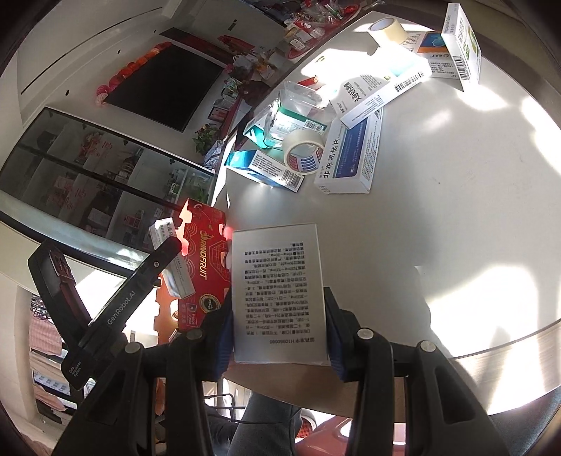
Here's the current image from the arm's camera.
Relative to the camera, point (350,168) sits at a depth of 188 mm.
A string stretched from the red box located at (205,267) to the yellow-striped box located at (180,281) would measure 133 mm.
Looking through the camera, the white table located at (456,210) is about 118 mm away.
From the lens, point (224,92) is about 2542 mm away.
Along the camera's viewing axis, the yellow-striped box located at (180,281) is 204 mm out.
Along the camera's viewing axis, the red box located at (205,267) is 335 mm out.
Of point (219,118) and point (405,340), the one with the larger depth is point (219,118).
